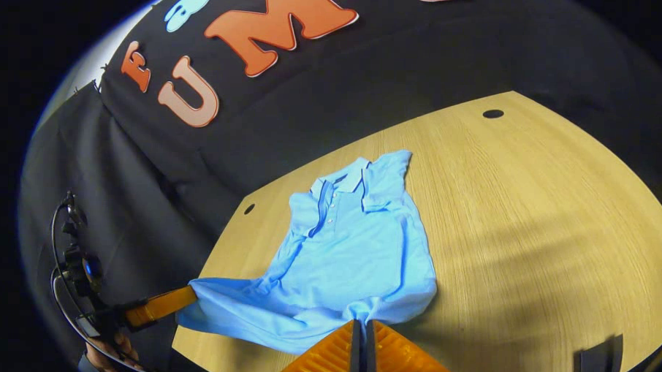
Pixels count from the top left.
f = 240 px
How much further from the camera does the table near [549, 245] appear to be than pixel [505, 334], in inches? Reply in plain English. Estimated 1.5 inches.
camera to pixel [509, 217] longer than camera to the shirt near [359, 253]? Write 1 for yes and 0 for no. 0
please estimate depth for pixel [400, 247]
Answer in inches. Reply in plain English. About 11.7 inches.
